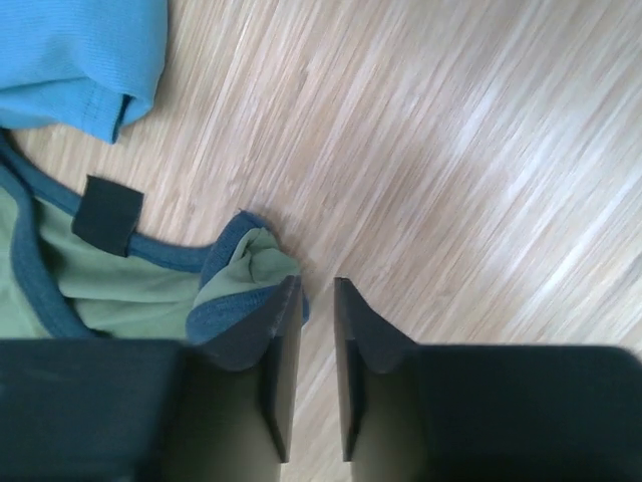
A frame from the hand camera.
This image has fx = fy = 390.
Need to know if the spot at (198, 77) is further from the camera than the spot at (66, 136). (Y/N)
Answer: N
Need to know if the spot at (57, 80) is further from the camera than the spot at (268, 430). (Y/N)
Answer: Y
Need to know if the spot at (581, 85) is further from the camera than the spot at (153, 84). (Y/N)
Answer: N
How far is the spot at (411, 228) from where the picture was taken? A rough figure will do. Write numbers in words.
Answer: One hundred eighty-one millimetres
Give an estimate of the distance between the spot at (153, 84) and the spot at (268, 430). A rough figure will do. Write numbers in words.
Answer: One hundred sixty-nine millimetres
